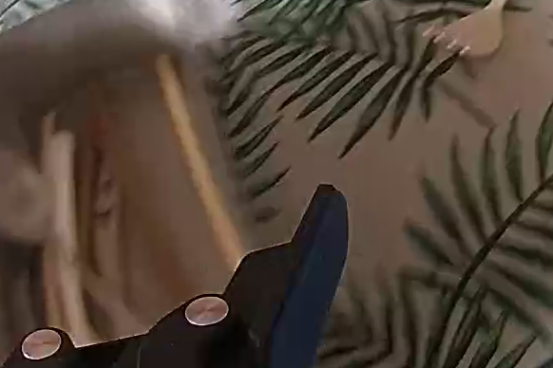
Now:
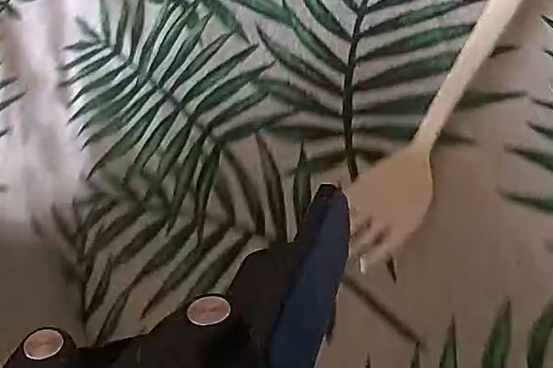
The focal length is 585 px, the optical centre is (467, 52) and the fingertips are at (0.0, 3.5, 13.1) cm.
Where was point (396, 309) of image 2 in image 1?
[475, 101]
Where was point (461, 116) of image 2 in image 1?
out of view
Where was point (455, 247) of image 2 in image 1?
[517, 68]
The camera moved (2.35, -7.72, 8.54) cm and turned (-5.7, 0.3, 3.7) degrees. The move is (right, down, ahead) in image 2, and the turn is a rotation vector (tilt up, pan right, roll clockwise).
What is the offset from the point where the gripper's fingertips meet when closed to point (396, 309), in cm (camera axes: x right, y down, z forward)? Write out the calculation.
Same point in image 1: (475, 101)
Lens distortion: too large to triangulate
Depth by eye: about 15.6 cm
Right of the camera: about -2.0 cm
Down from the camera: about 7.4 cm
From the fingertips = (right, down, depth) - fingertips = (-2.0, 7.4, 15.6) - (0.0, 3.5, 13.1) = (-2.0, 3.9, 2.5) cm
If I closed now, would that point be between the fingertips? no
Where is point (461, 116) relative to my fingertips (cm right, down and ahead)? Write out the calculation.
Same point in image 1: out of view, so can't triangulate
Depth by eye: about 18.9 cm
Right of the camera = (x - centre x) * depth / focal length = (461 - 467) * 18.9 / 585 = -0.2 cm
Down from the camera = (y - centre y) * depth / focal length = (116 - 52) * 18.9 / 585 = 2.1 cm
From the fingertips = (right, down, depth) - fingertips = (-0.2, 2.1, 18.9) - (0.0, 3.5, 13.1) = (-0.2, -1.4, 5.8) cm
If I closed now, would that point be between the fingertips? no
